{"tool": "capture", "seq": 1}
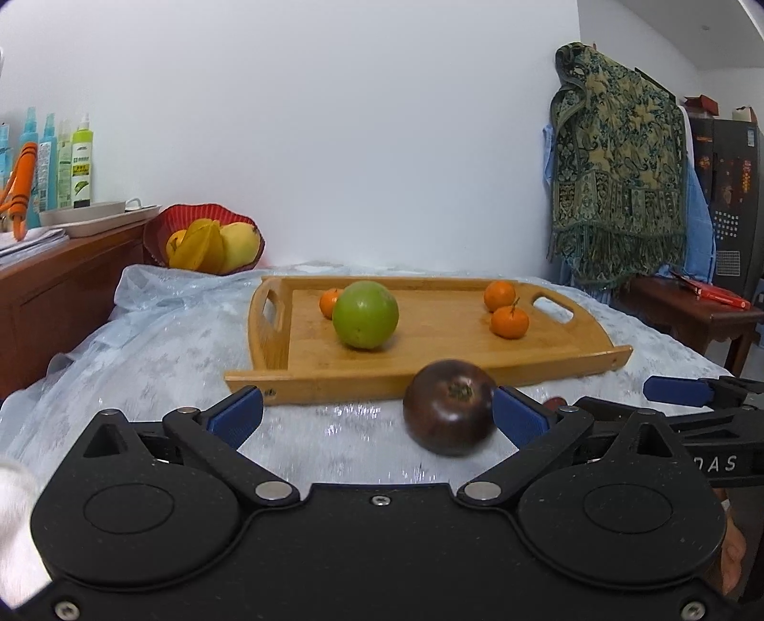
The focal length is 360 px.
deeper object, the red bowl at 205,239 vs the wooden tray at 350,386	The red bowl
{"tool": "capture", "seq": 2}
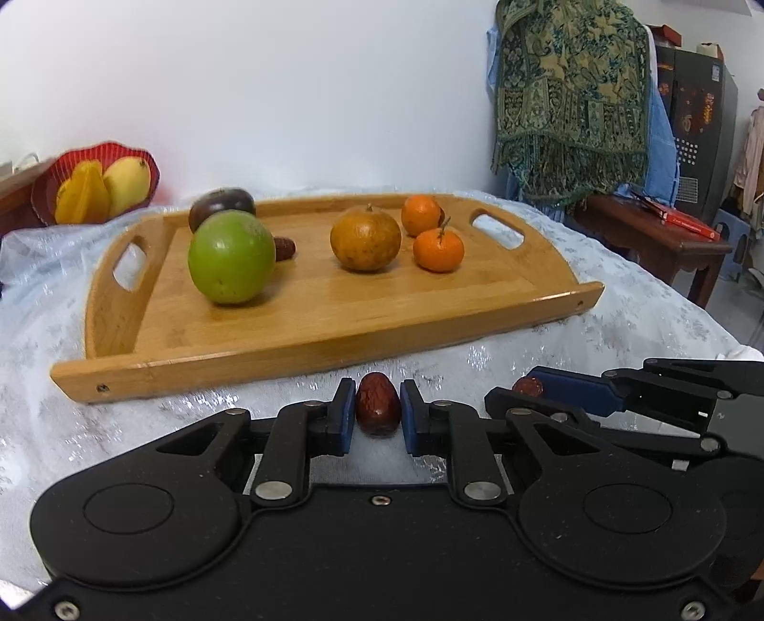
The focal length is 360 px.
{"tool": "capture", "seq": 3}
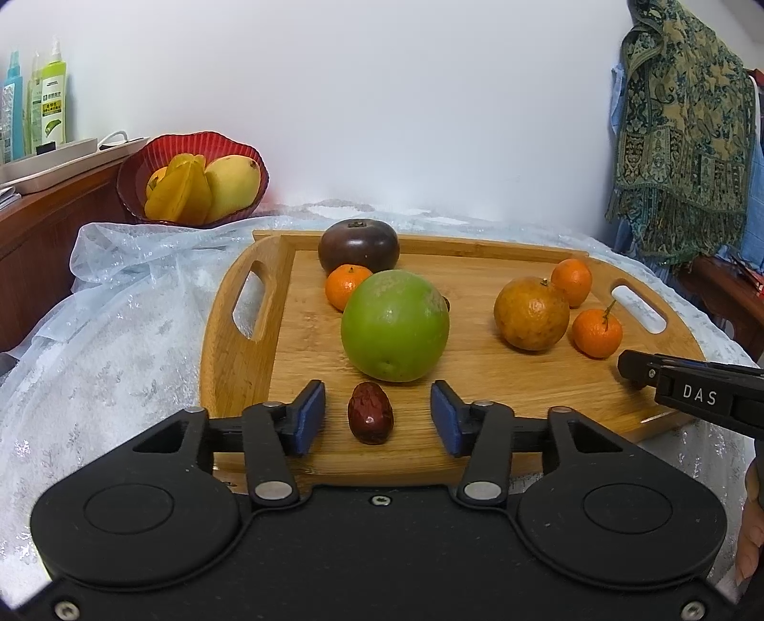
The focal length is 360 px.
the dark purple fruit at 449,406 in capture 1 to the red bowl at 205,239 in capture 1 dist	42.8 cm
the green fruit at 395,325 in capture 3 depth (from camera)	16.9 cm
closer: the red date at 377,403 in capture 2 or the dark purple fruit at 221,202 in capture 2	The red date
